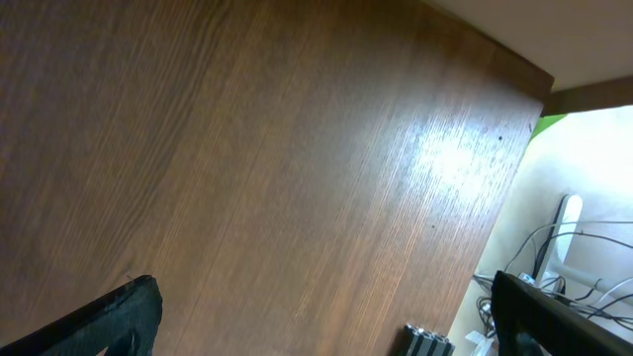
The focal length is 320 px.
So how far away from us is point (x=622, y=202) in this picture? Use a full sentence. The distance between the lens and point (x=622, y=202) is 122.2 cm.
Could you estimate how far point (x=275, y=212) is from the camera? Use a full sentence. The depth of point (x=275, y=212) is 35.2 cm.
Tell me the distance from the viewpoint to point (x=274, y=264). Use a full sentence. From the lens, point (x=274, y=264) is about 35.7 cm away.
